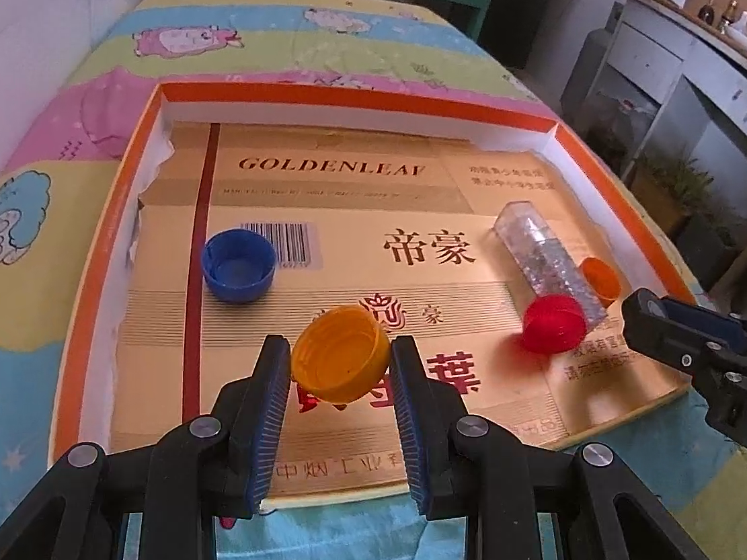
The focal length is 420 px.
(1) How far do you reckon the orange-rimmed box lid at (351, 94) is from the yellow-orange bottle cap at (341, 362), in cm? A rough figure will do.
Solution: 19 cm.
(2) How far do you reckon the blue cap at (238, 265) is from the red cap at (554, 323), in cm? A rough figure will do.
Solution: 14 cm.
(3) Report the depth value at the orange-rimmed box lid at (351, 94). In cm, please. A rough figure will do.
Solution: 26 cm.
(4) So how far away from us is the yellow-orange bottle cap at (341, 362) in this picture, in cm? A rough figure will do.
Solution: 12 cm.
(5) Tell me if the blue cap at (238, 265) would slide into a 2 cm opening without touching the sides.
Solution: Nope.
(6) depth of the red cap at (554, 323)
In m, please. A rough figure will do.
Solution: 0.16 m.
